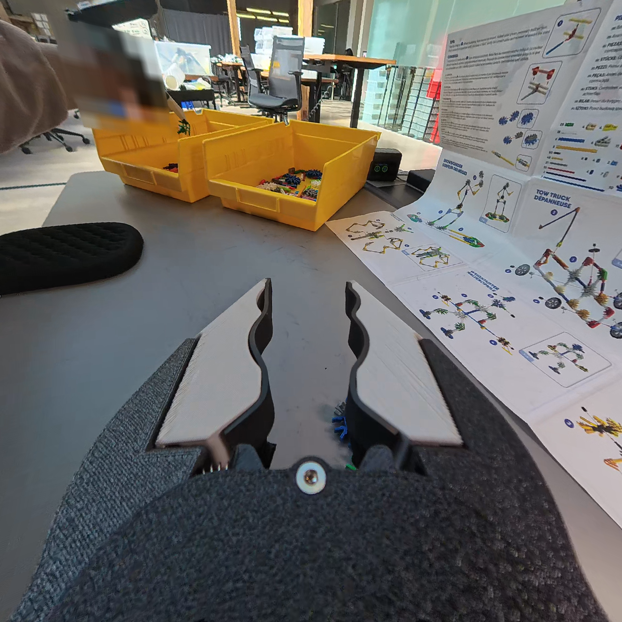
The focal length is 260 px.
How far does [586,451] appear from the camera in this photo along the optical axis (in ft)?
0.63

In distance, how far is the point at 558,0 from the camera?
2.62 metres

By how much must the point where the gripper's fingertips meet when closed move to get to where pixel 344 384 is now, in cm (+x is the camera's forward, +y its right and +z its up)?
(7.0, 2.8, -7.7)

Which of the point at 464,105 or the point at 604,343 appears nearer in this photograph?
the point at 604,343

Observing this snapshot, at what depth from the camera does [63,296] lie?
0.937 ft

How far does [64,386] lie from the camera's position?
0.21 metres

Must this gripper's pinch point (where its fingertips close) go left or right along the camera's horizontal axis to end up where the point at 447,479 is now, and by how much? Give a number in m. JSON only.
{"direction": "right", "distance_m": 0.029}

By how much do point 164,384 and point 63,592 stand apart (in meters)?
0.04

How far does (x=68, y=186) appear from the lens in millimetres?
507

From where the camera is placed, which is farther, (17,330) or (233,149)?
(233,149)

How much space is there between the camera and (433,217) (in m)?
0.45

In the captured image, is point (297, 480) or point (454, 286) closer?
point (297, 480)

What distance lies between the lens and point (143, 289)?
301mm

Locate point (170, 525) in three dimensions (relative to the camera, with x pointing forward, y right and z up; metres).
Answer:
(0.045, -0.024, -0.037)

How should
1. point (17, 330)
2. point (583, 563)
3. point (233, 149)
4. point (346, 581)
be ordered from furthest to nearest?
point (233, 149) → point (17, 330) → point (583, 563) → point (346, 581)

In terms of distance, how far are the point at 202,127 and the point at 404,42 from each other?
18.313 feet

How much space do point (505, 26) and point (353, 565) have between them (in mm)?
486

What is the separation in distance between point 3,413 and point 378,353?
0.907 feet

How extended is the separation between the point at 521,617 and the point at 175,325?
283mm

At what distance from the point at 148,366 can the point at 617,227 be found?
0.46 meters

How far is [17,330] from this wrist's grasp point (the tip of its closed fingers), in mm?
298

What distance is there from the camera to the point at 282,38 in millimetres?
3058

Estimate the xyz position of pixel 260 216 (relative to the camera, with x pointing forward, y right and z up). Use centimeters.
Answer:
(44.5, -8.5, 16.1)

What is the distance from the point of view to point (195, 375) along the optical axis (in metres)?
0.08

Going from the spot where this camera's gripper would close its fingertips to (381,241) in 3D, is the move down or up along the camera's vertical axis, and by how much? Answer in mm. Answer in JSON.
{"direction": "up", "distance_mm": 94}

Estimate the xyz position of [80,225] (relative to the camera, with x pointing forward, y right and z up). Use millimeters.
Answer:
(360, -317, 117)

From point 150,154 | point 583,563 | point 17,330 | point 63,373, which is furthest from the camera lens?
point 150,154
